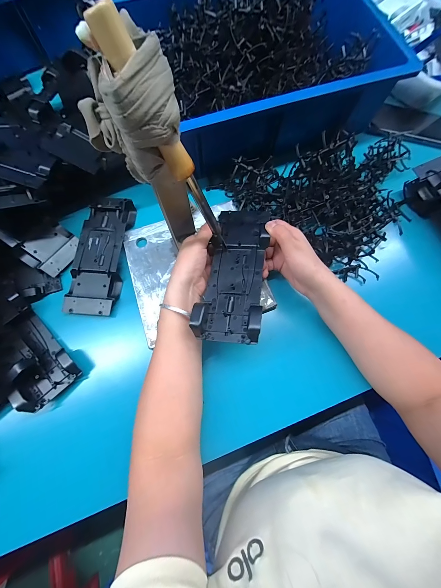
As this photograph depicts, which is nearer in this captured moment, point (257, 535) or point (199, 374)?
point (257, 535)

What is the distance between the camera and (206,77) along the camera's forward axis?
383 mm

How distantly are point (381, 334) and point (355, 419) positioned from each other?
282mm

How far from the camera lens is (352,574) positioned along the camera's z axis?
6.52 inches

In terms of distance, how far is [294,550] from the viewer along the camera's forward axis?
17.9cm

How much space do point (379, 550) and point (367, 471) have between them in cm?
6.4

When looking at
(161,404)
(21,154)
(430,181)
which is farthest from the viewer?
(430,181)

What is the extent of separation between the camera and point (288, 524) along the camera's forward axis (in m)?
0.195

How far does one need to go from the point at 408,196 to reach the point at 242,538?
0.509 m

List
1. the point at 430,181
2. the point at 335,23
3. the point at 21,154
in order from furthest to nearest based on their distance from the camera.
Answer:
the point at 335,23
the point at 430,181
the point at 21,154

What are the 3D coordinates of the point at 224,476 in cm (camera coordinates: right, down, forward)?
(0.7, 33.8, 45.6)

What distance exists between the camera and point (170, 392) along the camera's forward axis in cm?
27.0

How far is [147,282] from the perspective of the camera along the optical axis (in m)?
0.377

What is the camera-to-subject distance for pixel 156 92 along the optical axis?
16.9cm

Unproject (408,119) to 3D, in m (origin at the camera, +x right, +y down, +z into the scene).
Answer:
(0.368, -0.342, 0.482)

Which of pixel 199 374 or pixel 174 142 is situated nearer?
pixel 174 142

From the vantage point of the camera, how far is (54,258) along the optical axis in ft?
1.238

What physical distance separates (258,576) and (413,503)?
0.421 feet

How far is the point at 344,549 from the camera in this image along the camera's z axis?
17.8cm

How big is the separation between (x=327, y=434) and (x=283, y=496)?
0.308 m

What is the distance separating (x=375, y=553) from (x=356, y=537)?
12 mm

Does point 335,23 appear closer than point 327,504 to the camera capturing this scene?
No

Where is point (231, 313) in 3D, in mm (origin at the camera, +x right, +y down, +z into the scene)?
(13, 23, 287)
